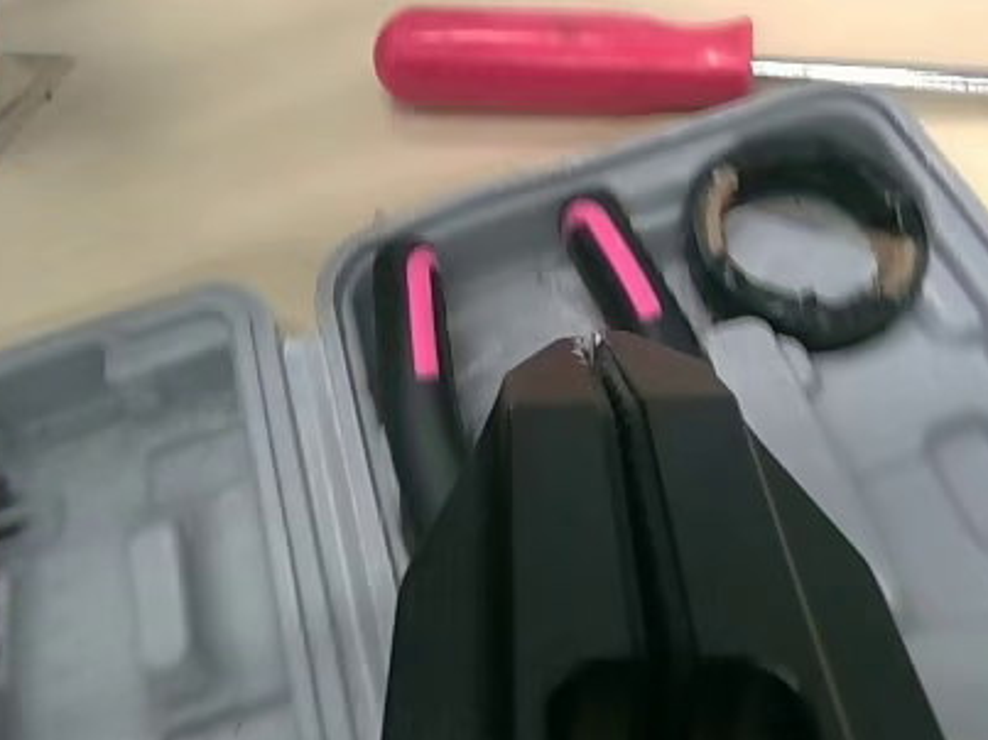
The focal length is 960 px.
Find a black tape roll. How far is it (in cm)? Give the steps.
Location: (817, 167)
Edges: (693, 196), (920, 282)
Apparent size = sqrt((920 - 693)^2 + (282 - 196)^2) = 243 px
Real size: about 4.5 cm
Distance from the camera = focal length * real size / apparent size = 960 * 4.5 / 243 = 17.8 cm
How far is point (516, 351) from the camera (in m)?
0.190
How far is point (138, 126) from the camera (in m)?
0.253
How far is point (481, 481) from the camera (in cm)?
7.5
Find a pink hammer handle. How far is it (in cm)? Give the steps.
Location: (440, 57)
Edges: (375, 56), (748, 67)
Apparent size = sqrt((748 - 375)^2 + (67 - 56)^2) = 373 px
Real size: about 8.7 cm
Distance from the camera = focal length * real size / apparent size = 960 * 8.7 / 373 = 22.4 cm
